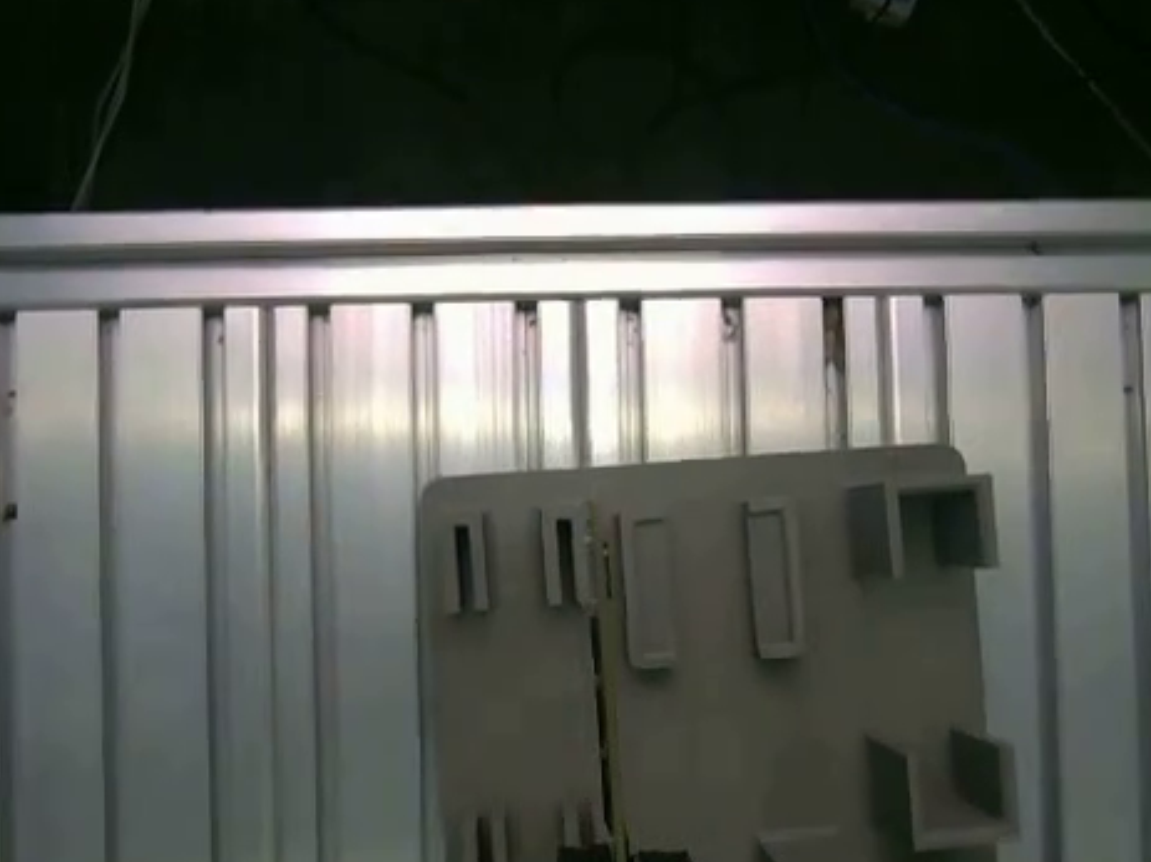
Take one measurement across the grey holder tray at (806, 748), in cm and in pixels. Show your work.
Actual size ~ 20.6 cm
Opposite edges: (436, 752), (982, 715)
Apparent size = sqrt((982 - 436)**2 + (752 - 715)**2) = 547 px
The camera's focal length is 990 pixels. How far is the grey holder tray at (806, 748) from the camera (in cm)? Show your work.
Distance from the camera = focal length * actual size / apparent size = 990 * 20.6 / 547 = 37.3 cm
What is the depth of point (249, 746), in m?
0.37
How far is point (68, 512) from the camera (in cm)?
37.1
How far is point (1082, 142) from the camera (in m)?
1.21
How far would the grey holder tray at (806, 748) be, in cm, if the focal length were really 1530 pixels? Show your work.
Distance from the camera = focal length * actual size / apparent size = 1530 * 20.6 / 547 = 57.6 cm
